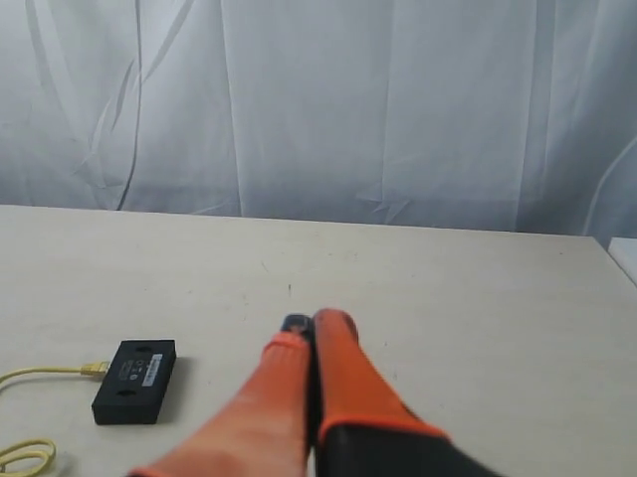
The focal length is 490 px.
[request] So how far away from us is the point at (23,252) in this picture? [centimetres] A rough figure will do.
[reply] Somewhere near 68 cm.
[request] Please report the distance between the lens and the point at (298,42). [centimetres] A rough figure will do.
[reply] Maybe 71 cm.
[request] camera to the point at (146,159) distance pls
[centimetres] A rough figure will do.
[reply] About 83 cm from the camera.
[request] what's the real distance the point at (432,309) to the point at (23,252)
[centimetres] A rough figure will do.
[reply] Close to 55 cm.
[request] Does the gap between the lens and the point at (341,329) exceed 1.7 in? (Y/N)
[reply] Y
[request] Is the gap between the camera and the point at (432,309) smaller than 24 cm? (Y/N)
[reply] N
